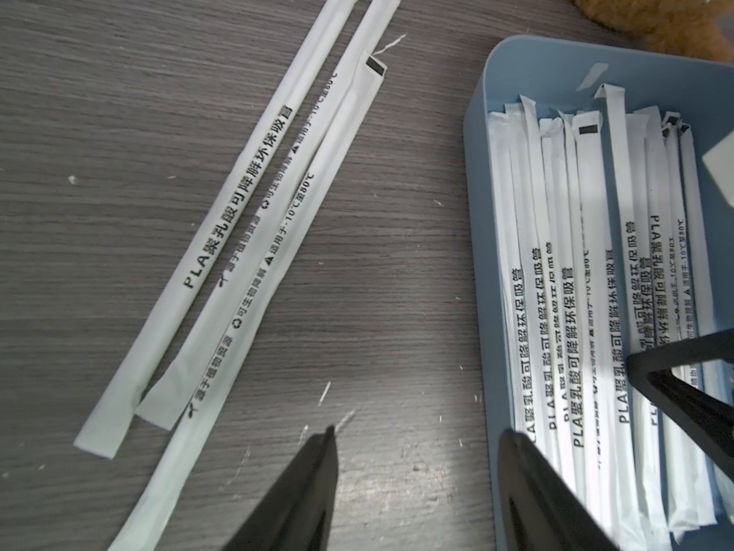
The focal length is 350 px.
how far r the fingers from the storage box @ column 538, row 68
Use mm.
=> 182
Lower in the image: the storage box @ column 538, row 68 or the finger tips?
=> the finger tips
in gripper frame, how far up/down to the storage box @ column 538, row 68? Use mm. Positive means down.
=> -91
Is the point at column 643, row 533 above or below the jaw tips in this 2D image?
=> below
